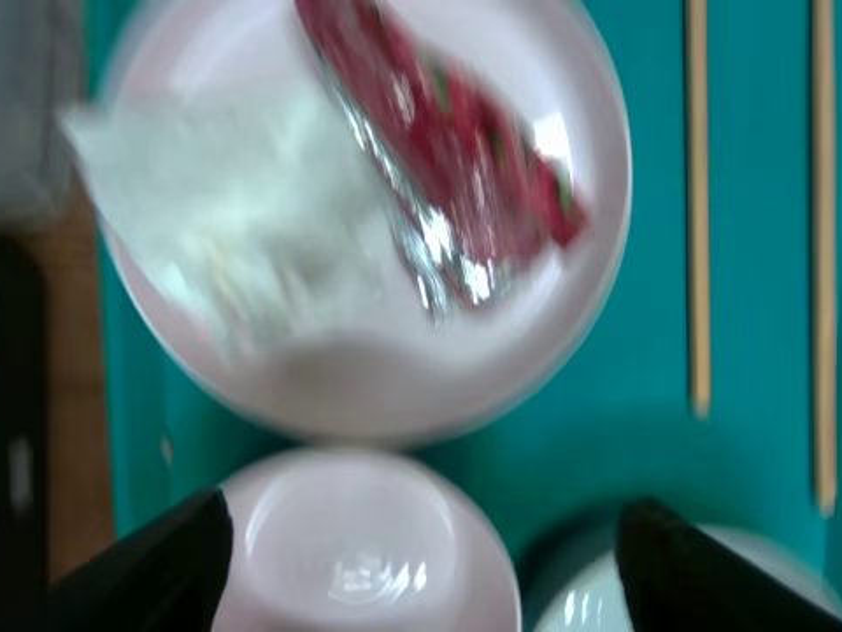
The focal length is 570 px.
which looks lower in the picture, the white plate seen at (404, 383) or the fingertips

the fingertips

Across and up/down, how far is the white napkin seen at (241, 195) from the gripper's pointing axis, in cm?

left by 7 / up by 2

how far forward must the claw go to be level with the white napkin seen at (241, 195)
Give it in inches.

5

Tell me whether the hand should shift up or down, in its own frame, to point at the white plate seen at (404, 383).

down

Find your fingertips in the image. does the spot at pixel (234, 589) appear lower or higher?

lower

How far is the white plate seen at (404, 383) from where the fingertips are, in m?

0.12

